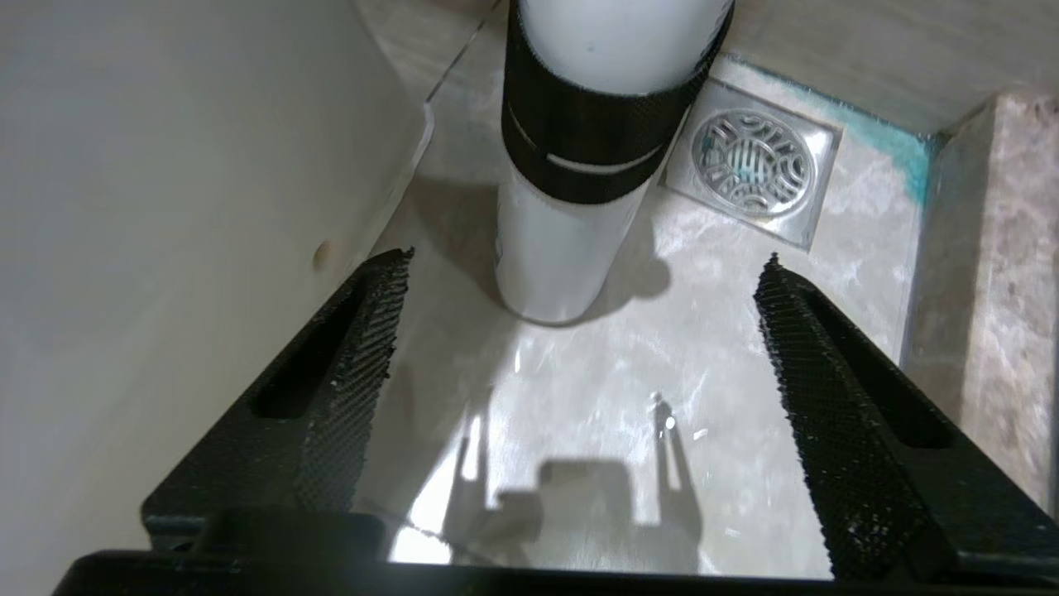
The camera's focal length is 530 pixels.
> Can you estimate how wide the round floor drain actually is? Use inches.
3.3
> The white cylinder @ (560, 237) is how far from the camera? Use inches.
8.2
